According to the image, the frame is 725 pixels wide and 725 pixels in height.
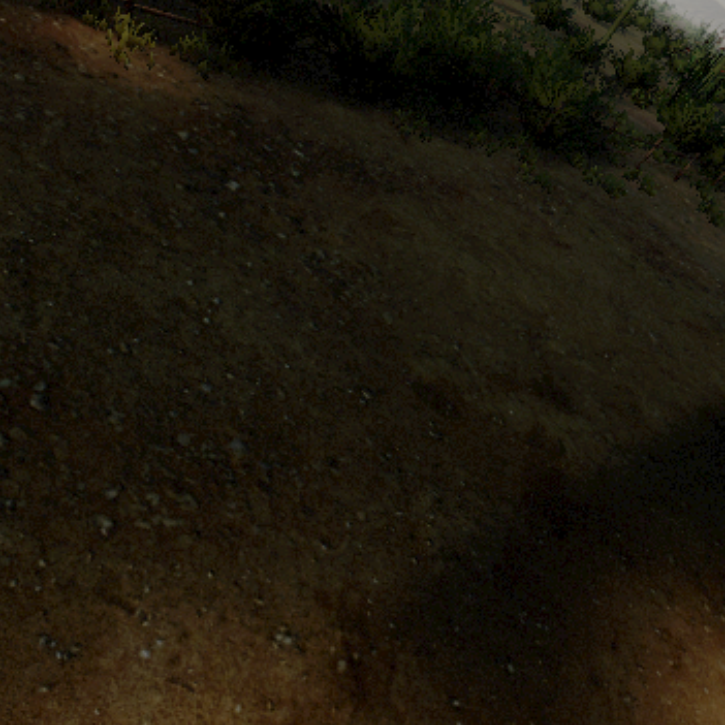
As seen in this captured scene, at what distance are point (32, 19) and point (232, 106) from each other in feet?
8.92

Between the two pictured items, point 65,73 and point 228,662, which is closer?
point 228,662

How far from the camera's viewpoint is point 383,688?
4.04 metres

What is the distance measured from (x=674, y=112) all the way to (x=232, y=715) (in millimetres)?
26576

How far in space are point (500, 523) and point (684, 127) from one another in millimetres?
23549

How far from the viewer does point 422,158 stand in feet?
38.8

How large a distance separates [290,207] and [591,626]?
5509 millimetres

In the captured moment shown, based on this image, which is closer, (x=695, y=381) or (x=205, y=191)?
(x=205, y=191)

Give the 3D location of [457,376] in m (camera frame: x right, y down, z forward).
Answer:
(0.96, 0.17, 6.96)

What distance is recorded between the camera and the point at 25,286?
4.95 meters

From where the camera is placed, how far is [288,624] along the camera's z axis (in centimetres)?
403

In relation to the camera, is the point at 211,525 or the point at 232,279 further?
the point at 232,279

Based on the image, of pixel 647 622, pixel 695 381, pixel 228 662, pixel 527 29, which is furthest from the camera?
pixel 527 29

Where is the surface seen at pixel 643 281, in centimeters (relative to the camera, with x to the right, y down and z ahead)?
(498, -139, 1238)

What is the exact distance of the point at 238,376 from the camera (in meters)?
5.33

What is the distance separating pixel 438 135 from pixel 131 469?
11125mm

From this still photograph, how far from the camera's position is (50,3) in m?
9.10

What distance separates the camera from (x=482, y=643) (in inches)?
183

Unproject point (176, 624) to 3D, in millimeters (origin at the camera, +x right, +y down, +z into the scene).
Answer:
(-1086, 1531, 3670)

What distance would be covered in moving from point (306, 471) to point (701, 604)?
13.4 feet

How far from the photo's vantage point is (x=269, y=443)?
16.4ft

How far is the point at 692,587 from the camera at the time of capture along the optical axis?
6391mm

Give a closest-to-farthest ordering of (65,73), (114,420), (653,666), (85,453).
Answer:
(85,453) < (114,420) < (653,666) < (65,73)
